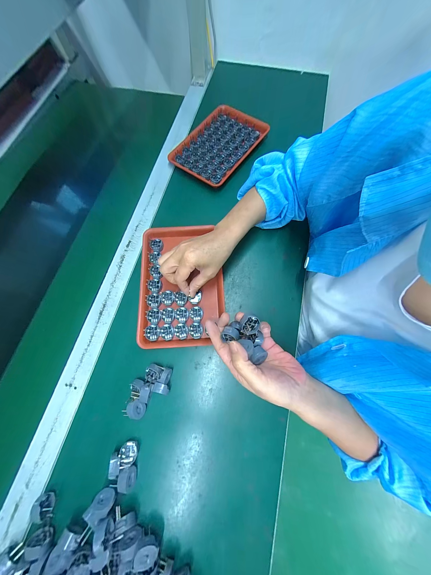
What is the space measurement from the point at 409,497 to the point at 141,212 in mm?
617

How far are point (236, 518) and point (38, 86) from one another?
3.824 ft

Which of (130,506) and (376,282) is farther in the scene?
(130,506)

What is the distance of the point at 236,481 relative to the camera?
0.285m

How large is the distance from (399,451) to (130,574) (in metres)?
0.368

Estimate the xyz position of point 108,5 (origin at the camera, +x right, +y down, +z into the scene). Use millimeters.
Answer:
(-320, -842, 554)

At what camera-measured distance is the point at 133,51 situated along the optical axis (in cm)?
64.7

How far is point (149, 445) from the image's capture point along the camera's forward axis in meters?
0.299

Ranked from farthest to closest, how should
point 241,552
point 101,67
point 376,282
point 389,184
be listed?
point 101,67
point 241,552
point 376,282
point 389,184

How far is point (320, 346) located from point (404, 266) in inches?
6.14

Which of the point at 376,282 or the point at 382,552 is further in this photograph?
the point at 382,552

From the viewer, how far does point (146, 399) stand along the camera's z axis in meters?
0.302

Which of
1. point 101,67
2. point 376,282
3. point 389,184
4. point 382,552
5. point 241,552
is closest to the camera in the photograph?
point 389,184

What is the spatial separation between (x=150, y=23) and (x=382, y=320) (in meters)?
0.952

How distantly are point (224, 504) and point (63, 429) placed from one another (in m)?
0.282

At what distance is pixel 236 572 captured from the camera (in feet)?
0.846

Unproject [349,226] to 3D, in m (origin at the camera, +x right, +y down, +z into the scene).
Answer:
(0.181, -0.083, 0.250)

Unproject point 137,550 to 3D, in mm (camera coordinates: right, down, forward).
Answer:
(-102, 343, 242)

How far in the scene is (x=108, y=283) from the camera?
37.8 centimetres

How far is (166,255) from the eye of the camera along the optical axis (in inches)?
12.47

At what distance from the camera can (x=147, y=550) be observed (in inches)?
9.66

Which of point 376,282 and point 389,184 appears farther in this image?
point 376,282

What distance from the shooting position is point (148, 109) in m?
0.672
